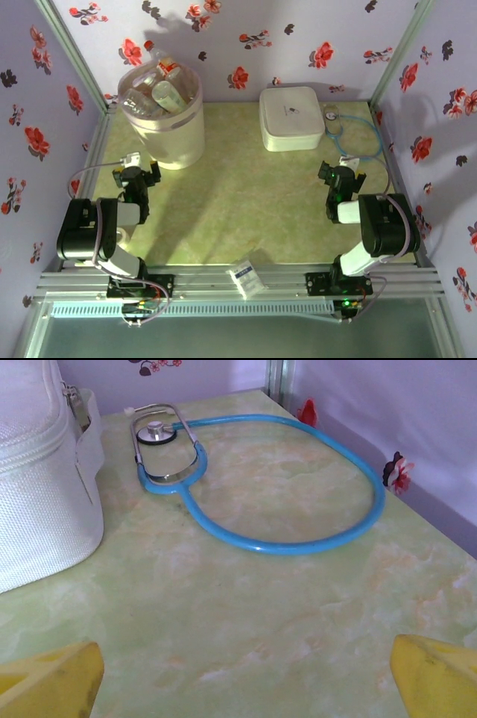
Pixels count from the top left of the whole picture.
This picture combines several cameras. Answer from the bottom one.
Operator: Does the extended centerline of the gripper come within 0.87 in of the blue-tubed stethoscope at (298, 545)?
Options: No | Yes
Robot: No
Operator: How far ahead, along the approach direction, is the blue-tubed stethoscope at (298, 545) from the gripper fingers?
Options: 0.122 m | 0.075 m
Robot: 0.122 m
